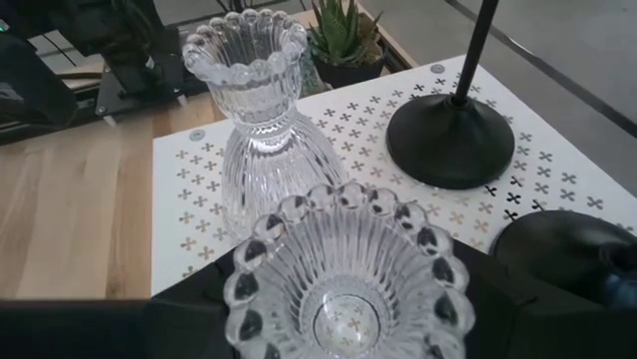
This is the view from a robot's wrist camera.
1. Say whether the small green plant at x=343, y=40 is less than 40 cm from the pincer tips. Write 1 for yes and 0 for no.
1
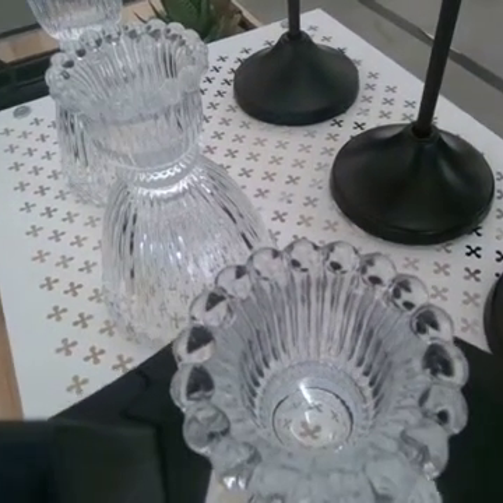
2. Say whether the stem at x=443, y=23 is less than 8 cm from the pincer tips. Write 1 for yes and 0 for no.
0
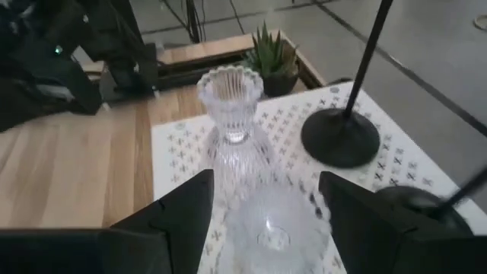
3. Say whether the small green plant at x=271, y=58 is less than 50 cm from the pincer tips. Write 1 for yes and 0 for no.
1
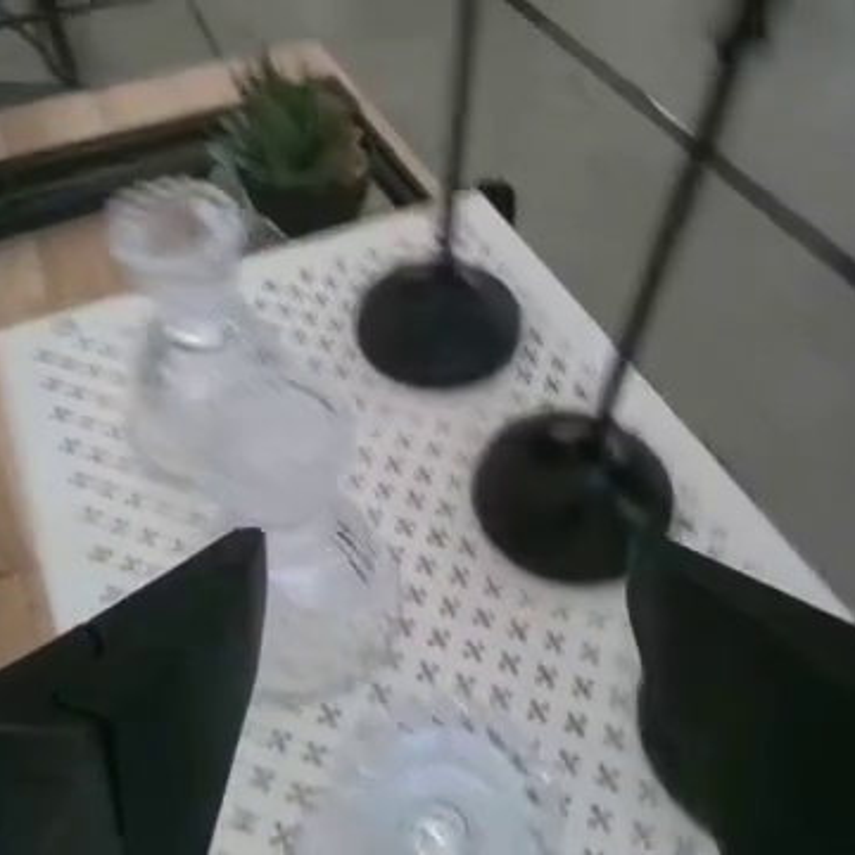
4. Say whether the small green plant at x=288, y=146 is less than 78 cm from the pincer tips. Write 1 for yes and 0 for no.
1
